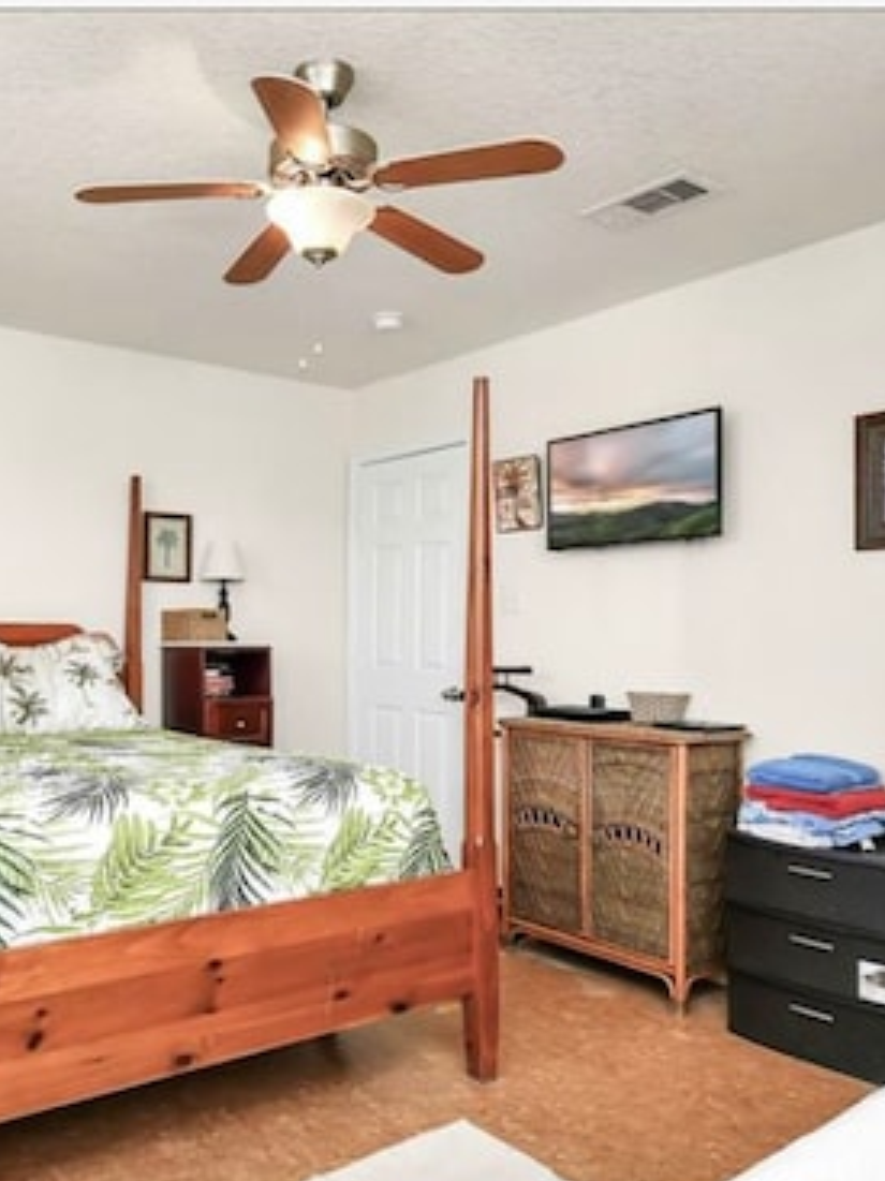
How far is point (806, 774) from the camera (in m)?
3.051
